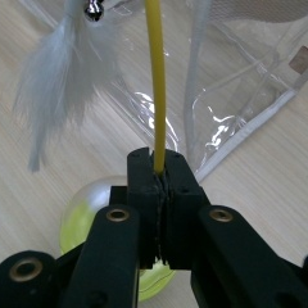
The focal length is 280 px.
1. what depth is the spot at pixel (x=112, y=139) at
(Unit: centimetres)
About 28.2 cm
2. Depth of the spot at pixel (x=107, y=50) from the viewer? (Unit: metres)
About 0.320 m
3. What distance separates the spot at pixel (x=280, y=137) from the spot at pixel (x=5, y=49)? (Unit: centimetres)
About 32.8 cm
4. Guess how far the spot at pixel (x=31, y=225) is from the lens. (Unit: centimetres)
About 23.2 cm
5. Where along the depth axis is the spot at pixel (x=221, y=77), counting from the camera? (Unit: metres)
About 0.346 m
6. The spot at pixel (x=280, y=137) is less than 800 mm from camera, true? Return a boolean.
True
